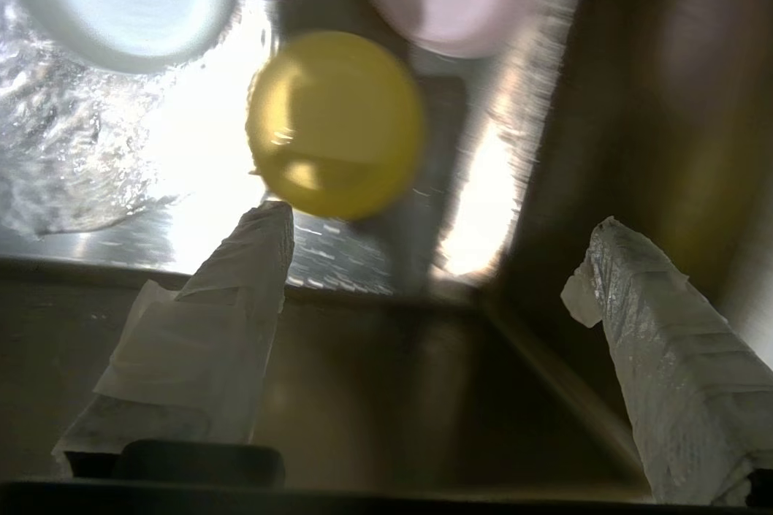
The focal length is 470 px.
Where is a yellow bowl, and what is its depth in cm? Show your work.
Location: (315, 155)
Opposite edges: (324, 215), (347, 33)
Span in the image = sqrt((347 - 324)^2 + (215 - 33)^2) = 183 px
True span: about 12.6 cm
Depth = focal length * true span / span in the image = 470 * 12.6 / 183 = 32.4 cm
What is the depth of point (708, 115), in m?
0.256
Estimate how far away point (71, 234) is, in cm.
32.6
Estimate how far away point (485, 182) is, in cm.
38.6
